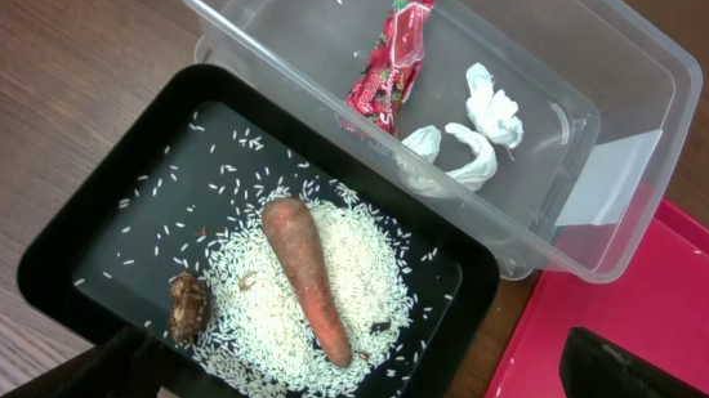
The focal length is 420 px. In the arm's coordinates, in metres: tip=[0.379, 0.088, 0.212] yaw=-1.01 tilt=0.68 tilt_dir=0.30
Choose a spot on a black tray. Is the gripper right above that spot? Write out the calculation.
Black tray: at (90, 226)
Going straight down, the gripper lands at: (300, 305)
Error right in the picture ~ -0.144 m
Error up in the picture ~ 0.053 m
Picture right, in the arm's axes = (cos(yaw), sin(yaw)) = (cos(-1.01), sin(-1.01)) = (0.532, -0.847)
Picture up, in the arm's axes = (-sin(yaw), cos(yaw)) = (0.847, 0.532)
Move = error right * picture right + error up * picture up = -0.144 * (0.532, -0.847) + 0.053 * (0.847, 0.532) = (-0.032, 0.150) m
Goal = tip + move = (0.379, 0.088) + (-0.032, 0.150) = (0.347, 0.238) m
Distance to move = sqrt((-0.032)**2 + 0.150**2) = 0.153 m
Lined up (within 0.02 m)? 0.153 >= 0.02, so no
